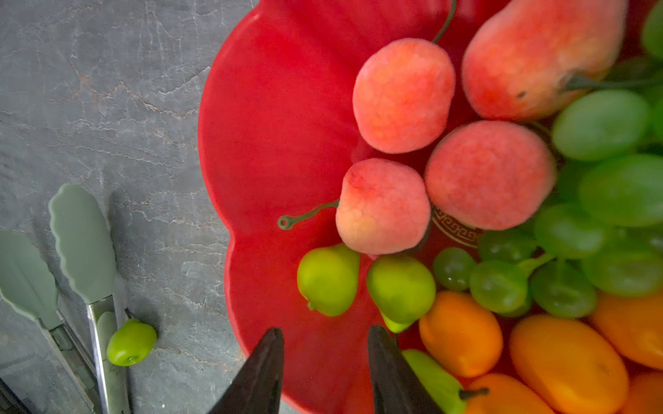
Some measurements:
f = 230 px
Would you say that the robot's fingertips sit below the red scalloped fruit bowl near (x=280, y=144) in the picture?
yes

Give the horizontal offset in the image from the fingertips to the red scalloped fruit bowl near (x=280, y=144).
left: 0.9 inches

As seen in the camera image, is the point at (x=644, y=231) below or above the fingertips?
above

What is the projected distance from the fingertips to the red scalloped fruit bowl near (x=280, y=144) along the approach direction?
2.0 inches

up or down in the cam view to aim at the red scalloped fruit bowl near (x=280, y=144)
up

